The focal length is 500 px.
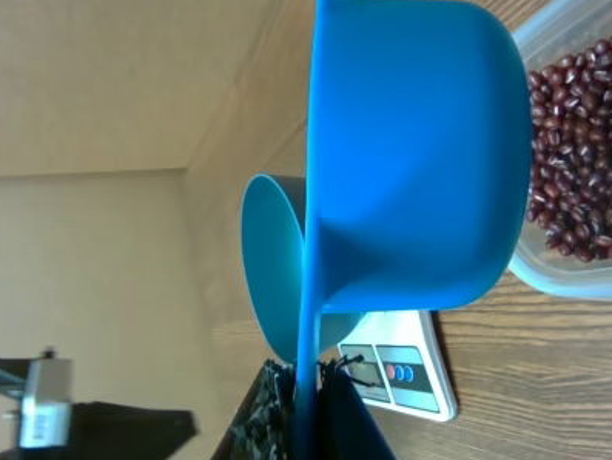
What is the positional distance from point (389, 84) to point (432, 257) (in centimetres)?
3.3

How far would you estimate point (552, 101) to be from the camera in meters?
0.227

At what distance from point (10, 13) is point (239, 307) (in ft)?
1.845

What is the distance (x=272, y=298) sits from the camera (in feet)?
1.641

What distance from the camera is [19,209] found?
93.2 cm

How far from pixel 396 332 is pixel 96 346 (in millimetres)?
748

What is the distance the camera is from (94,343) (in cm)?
97.5

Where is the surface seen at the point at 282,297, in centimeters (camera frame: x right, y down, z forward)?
(-2.3, 6.6, 50.1)

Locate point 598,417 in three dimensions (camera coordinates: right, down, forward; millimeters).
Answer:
(165, 105, 280)

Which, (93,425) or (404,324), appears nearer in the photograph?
(93,425)

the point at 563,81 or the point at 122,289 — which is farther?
the point at 122,289

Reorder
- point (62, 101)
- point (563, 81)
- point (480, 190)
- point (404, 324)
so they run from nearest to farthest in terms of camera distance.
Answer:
1. point (480, 190)
2. point (563, 81)
3. point (404, 324)
4. point (62, 101)

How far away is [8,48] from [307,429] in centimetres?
66.1

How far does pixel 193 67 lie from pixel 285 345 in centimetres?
44.7

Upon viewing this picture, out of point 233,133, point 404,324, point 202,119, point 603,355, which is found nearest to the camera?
point 603,355

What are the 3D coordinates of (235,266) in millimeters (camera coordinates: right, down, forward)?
(-127, 64, 907)

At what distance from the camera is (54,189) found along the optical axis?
96.7 centimetres

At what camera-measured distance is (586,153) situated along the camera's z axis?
0.218 metres

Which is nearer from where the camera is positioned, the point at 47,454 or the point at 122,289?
the point at 47,454

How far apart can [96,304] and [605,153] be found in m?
0.958

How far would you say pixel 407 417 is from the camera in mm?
460

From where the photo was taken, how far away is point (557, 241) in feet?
0.751

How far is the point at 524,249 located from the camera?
0.754 feet
